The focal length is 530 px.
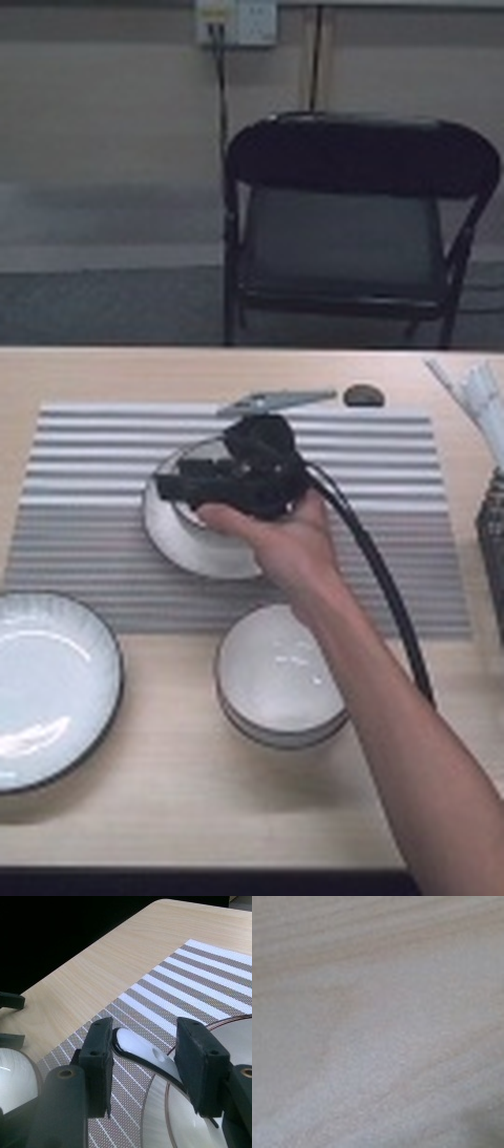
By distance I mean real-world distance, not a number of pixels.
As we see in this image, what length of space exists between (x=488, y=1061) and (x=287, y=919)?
0.054 m

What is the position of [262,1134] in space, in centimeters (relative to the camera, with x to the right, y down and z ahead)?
(-2.2, 2.2, 9.8)

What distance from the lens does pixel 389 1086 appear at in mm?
110

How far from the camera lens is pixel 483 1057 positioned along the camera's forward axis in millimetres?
119

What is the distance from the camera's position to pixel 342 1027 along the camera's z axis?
0.114 meters

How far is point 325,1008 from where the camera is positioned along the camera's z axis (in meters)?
0.115

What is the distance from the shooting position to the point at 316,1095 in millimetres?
105

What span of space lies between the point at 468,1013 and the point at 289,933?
43 mm

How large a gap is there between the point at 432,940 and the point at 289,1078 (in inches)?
1.94

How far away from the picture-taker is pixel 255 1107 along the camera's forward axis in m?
0.100

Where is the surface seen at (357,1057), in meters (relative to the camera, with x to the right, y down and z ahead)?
(-0.005, 0.007, 0.111)

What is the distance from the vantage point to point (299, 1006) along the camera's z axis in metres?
0.114

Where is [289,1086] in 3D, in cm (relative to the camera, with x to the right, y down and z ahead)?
(-1.7, 1.3, 10.4)

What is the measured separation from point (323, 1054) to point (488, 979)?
43mm

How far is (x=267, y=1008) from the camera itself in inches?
4.38

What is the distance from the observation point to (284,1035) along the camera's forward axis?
0.359 ft
